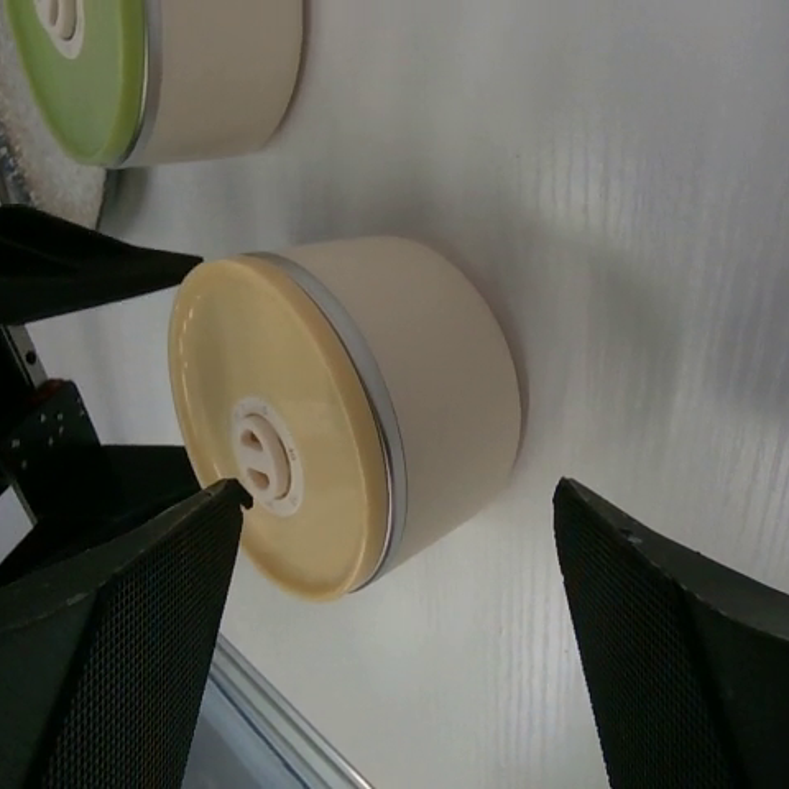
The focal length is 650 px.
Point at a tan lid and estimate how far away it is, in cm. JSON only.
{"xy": [270, 398], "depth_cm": 20.4}
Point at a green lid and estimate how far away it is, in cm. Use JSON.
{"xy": [79, 48], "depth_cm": 23.1}
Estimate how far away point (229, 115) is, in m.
0.240
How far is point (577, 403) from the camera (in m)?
0.200
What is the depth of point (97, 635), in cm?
7.9
